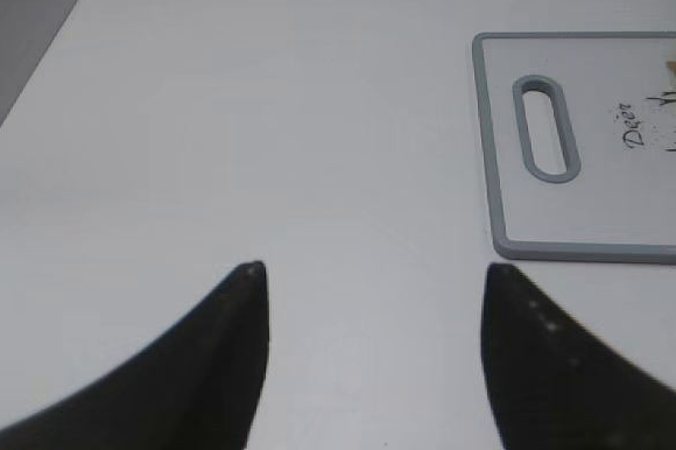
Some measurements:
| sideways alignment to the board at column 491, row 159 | 92 mm right |
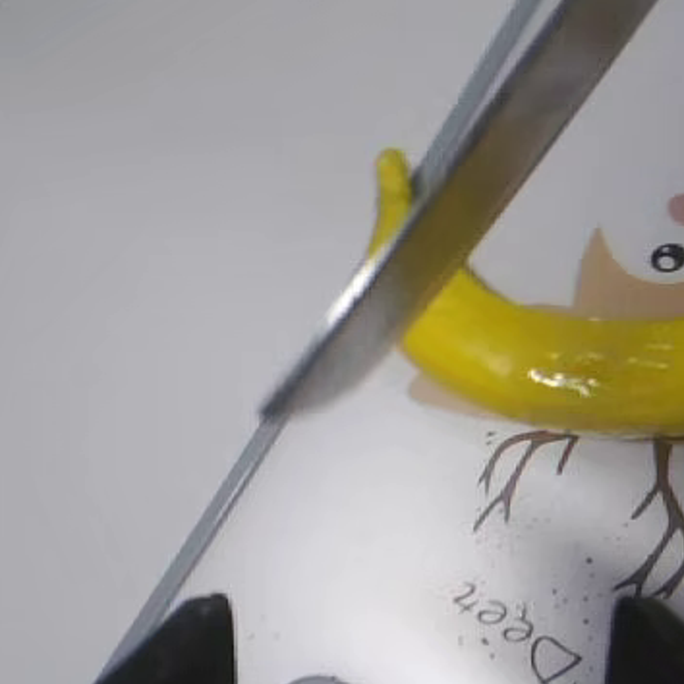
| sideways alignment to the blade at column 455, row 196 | 14 mm right |
